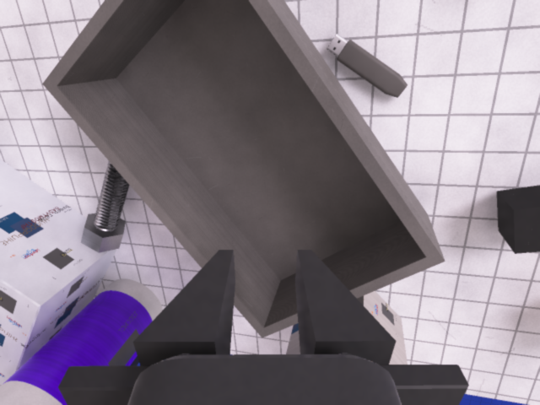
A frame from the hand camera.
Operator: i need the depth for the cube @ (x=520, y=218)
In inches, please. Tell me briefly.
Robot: 6.3 inches, roughly.
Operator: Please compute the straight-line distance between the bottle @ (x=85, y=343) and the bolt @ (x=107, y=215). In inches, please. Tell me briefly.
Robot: Around 3.3 inches.
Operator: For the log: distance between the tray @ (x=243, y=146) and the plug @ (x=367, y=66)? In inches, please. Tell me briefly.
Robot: The distance is about 3.1 inches.
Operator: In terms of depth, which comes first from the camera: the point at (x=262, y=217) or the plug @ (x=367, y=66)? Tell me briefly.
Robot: It's the plug @ (x=367, y=66).
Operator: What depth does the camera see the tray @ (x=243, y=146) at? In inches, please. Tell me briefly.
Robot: I'd say 8.0 inches.
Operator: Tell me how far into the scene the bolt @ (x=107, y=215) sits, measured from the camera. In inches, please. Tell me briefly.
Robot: It's 9.0 inches away.
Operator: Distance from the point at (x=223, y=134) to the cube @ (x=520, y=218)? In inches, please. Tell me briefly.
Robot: About 6.2 inches.
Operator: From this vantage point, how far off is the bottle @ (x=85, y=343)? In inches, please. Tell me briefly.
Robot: Around 8.6 inches.
